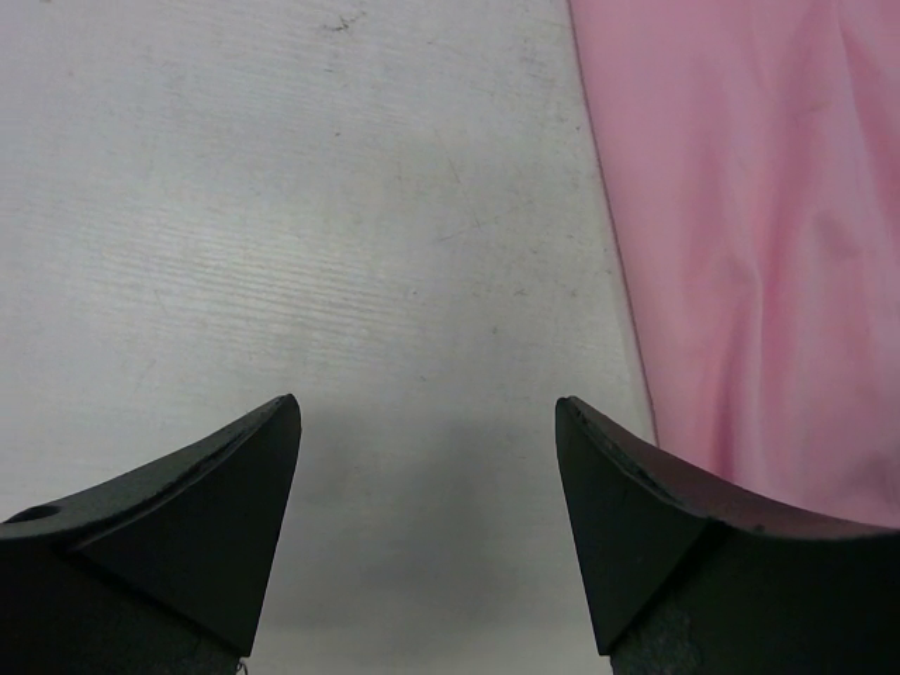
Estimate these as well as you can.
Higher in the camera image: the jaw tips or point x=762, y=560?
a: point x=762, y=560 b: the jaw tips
b
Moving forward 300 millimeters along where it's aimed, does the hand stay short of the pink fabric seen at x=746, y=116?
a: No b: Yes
a
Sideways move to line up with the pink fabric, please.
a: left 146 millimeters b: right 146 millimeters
b
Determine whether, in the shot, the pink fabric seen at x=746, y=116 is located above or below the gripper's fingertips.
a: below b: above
b
